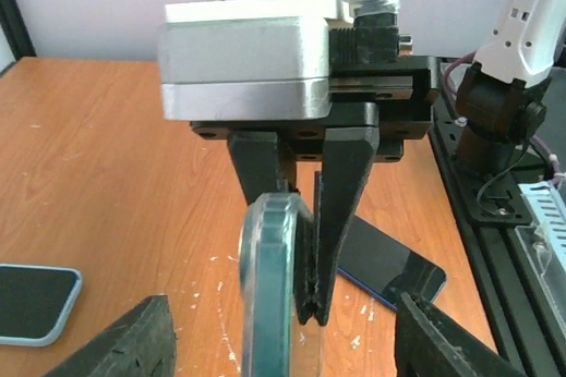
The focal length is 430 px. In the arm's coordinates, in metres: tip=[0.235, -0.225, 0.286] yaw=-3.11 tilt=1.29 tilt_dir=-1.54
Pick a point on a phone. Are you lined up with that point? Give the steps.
Phone: pixel (9, 304)
Going straight down, the gripper lands at: (283, 322)
Offset right in the image ≈ -0.256 m
Offset up in the image ≈ 0.164 m
Image right, in the arm's axes = (cos(yaw), sin(yaw)) = (cos(-3.11), sin(-3.11)) = (-1.000, -0.032)
Image up, in the arm's axes = (-sin(yaw), cos(yaw)) = (0.032, -1.000)
Move = offset right × image right + offset up × image up = -0.256 × (-1.000, -0.032) + 0.164 × (0.032, -1.000) = (0.261, -0.156) m
Target = tip + move = (0.235, -0.225) + (0.261, -0.156) = (0.496, -0.381) m
Length of the move = √(0.261² + (-0.156)²) = 0.304 m
Lined up (within 0.02 m)? 0.304 ≥ 0.02, so no
